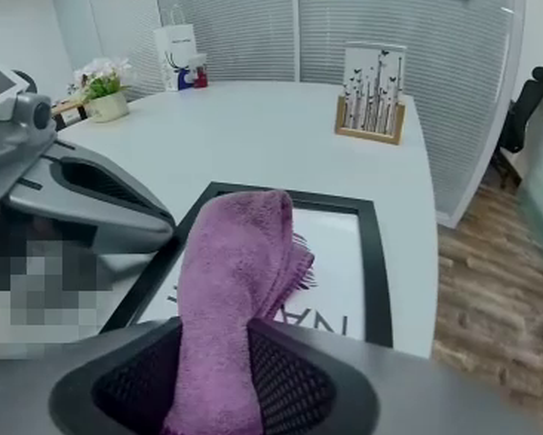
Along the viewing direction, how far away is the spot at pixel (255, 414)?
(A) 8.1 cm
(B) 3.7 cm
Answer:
(A)
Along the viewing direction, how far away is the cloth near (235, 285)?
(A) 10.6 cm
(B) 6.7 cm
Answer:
(A)
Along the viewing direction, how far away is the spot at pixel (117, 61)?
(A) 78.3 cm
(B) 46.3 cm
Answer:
(B)
